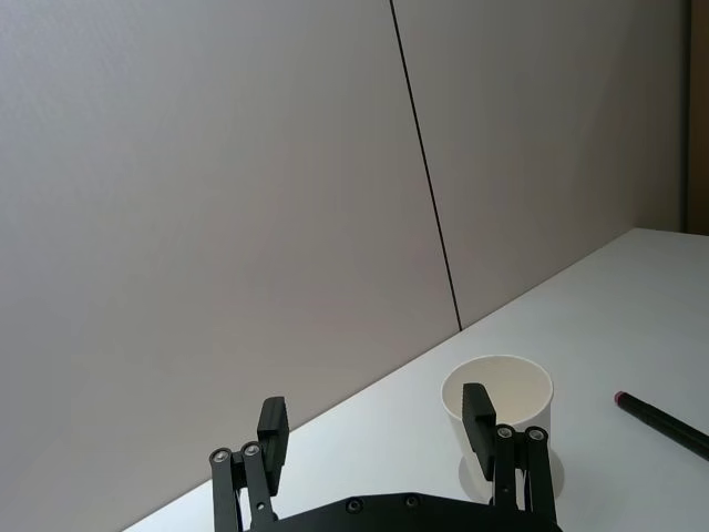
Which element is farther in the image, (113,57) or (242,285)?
(242,285)

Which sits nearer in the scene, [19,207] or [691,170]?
[19,207]

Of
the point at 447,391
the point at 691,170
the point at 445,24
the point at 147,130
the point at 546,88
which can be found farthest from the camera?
the point at 691,170

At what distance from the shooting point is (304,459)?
18.99 inches

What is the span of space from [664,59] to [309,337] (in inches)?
30.34

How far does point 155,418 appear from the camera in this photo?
0.454 meters

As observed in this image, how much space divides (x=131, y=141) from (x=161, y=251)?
0.346 ft

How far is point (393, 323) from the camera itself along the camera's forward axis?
57.9 cm

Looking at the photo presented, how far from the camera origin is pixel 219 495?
159 mm

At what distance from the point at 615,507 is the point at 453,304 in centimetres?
31.1

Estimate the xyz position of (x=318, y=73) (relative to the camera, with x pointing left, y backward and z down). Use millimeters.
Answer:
(41, -469, -200)

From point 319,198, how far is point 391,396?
25.9cm

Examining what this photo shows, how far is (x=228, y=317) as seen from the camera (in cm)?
47.2

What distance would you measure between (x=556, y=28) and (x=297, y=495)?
0.690m

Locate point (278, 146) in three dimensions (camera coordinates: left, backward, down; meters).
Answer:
(0.083, -0.463, -0.119)

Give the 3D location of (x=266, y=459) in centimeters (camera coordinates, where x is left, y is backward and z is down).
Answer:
(3.6, -17.2, 7.9)

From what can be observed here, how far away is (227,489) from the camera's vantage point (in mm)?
160

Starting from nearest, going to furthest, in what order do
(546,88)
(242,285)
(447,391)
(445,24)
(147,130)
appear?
(447,391) < (147,130) < (242,285) < (445,24) < (546,88)

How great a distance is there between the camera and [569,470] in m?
0.391

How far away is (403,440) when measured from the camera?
1.553 feet

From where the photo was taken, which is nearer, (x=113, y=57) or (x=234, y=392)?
(x=113, y=57)

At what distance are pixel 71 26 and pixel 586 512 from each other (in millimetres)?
587

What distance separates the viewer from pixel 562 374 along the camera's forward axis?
0.506m
